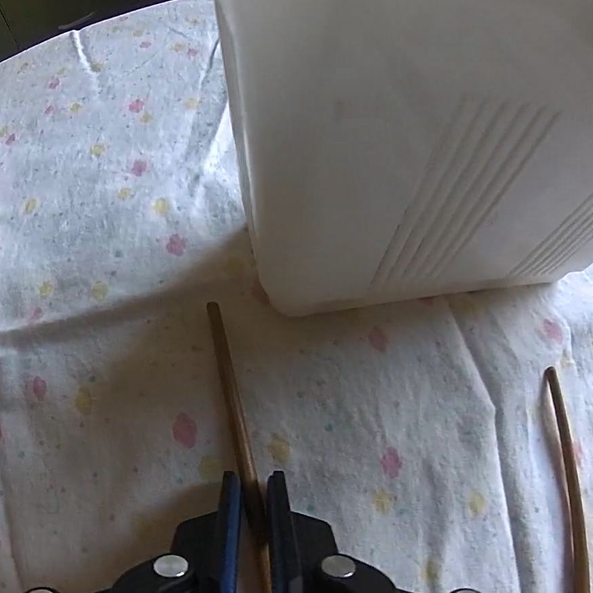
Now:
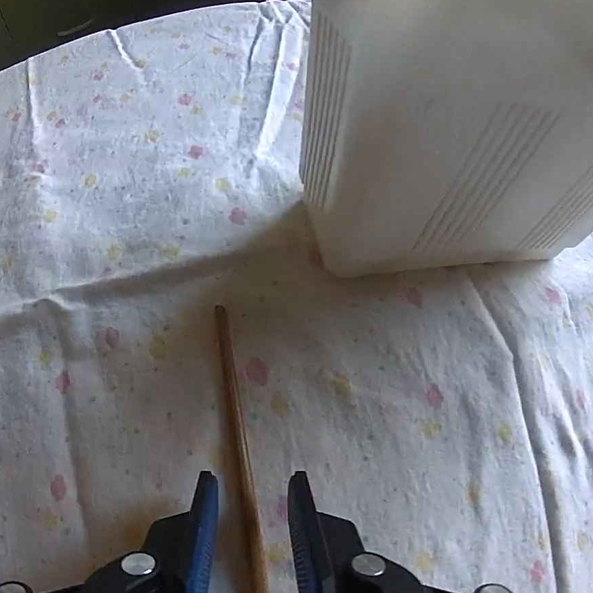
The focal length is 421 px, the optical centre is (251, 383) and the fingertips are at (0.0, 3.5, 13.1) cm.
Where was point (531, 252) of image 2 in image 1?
[531, 277]
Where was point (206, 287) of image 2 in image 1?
[136, 332]
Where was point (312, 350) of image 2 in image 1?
[248, 408]
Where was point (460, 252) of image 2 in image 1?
[437, 281]
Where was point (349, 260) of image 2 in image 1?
[291, 298]
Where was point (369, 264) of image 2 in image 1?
[317, 302]
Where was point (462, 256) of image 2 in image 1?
[440, 286]
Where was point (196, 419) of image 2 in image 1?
[120, 482]
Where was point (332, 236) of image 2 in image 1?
[266, 270]
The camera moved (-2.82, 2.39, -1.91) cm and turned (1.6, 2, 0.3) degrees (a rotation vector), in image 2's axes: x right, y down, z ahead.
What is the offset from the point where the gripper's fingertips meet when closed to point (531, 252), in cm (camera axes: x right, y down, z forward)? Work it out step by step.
Match in image 1: (531, 277)
Lens distortion: too large to triangulate
Depth by eye ≈ 15.5 cm
Right of the camera ≈ 12.9 cm
Down from the camera ≈ -6.0 cm
Offset = (right, down, depth) − fingertips = (12.9, -6.0, 15.5) − (0.0, 3.5, 13.1) = (12.9, -9.5, 2.4) cm
Between the fingers? no
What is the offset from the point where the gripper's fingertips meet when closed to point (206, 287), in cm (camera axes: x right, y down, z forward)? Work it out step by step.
Match in image 1: (136, 332)
Lens distortion: small
Without the rotation = (136, 332) rotated by (-1.6, -2, -0.3) degrees = (120, 344)
Disparity in x = 120 − 206 = -86 px
Pixels from centre = 120 − 251 = -131 px
Depth = (focal length × move right − pixels from centre × move ahead) / disparity = (421 × (-2.82) − (-131) × (-1.91)) / (-86) = (-1187.22 − 250.21) / (-86) = -1437.43 / (-86) = 16.7 cm
Right of the camera = (x − centre x) × depth / focal length = (206 − 251) × 16.7 / 421 = -1.8 cm
Down from the camera = (y − centre y) × depth / focal length = (287 − 383) × 16.7 / 421 = -3.8 cm
Offset = (right, down, depth) − fingertips = (-1.8, -3.8, 16.7) − (0.0, 3.5, 13.1) = (-1.8, -7.3, 3.6) cm
Between the fingers? no
